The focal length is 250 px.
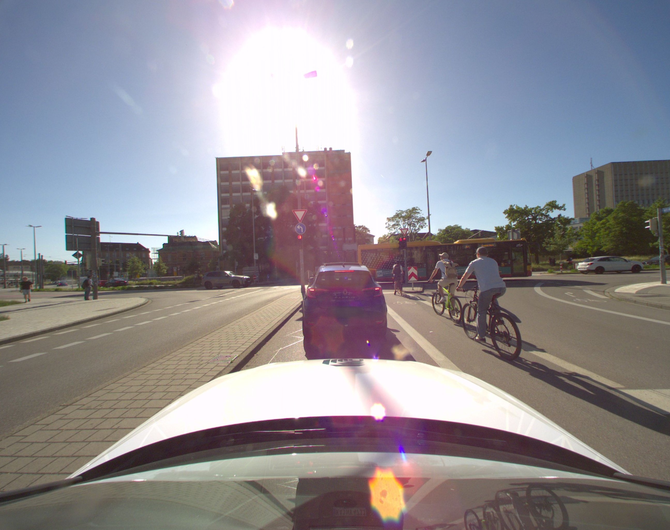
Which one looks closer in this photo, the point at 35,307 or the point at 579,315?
the point at 579,315

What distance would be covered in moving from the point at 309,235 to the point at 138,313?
46142 millimetres

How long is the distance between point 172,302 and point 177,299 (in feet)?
5.94

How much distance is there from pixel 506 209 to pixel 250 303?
5217 centimetres

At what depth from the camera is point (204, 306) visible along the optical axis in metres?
11.0

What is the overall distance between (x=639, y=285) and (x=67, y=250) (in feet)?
113

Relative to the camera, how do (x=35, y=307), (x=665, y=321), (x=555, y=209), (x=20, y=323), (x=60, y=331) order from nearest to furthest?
(x=665, y=321), (x=60, y=331), (x=20, y=323), (x=35, y=307), (x=555, y=209)

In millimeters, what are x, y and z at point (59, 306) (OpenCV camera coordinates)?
(-16679, 2519, 14937)

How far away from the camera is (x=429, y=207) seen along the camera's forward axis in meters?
25.6

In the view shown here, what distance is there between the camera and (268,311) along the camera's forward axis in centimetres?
813

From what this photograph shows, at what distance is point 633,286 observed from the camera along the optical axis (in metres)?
11.6

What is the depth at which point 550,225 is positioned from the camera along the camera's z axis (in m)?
42.9

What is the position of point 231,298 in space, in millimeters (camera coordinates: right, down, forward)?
(-6043, 1914, 14002)

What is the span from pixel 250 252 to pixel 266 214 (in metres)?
8.53

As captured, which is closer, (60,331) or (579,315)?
(579,315)

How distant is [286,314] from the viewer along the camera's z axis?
289 inches

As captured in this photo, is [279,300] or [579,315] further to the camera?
[279,300]

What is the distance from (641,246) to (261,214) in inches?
2833

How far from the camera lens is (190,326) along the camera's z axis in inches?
270

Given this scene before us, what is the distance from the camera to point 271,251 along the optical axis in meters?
50.2

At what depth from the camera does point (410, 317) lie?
280 inches

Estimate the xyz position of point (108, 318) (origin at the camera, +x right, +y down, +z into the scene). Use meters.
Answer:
(-8.70, 2.04, 9.44)

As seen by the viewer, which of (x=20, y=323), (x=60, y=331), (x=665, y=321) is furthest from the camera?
(x=20, y=323)
